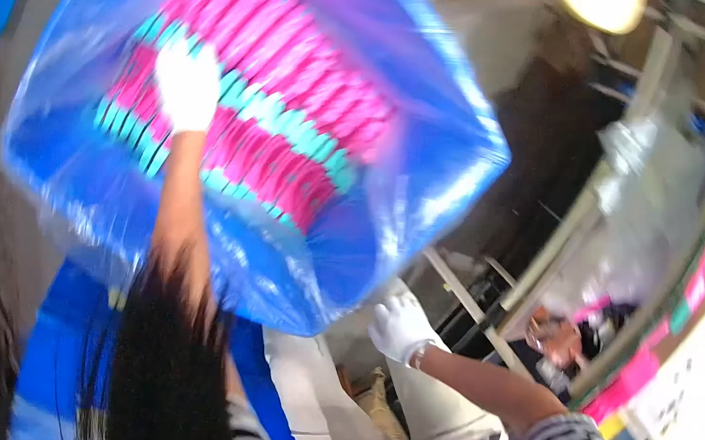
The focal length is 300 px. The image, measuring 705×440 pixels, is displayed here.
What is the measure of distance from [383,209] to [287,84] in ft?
1.025

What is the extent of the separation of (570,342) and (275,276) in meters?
0.688

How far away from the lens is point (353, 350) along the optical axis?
1355 mm

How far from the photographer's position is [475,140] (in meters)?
0.485

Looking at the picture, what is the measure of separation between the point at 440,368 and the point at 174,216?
16.27 inches

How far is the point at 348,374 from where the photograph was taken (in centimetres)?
136.7

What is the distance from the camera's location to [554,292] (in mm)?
521

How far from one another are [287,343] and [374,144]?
451mm

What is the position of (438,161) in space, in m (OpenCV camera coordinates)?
(0.155, -0.106, 0.520)

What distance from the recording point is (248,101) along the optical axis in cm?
53.5

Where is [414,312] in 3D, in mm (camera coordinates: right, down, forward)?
(111, 168, 513)

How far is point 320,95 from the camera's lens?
0.579 metres

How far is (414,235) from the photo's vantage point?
20.11 inches

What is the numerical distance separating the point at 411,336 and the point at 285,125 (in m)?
0.481

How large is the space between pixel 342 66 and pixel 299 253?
1.302ft

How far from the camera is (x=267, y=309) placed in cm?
52.7

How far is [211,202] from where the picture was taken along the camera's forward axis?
0.599 metres

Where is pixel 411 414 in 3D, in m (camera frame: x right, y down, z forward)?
(0.107, 0.370, 0.472)
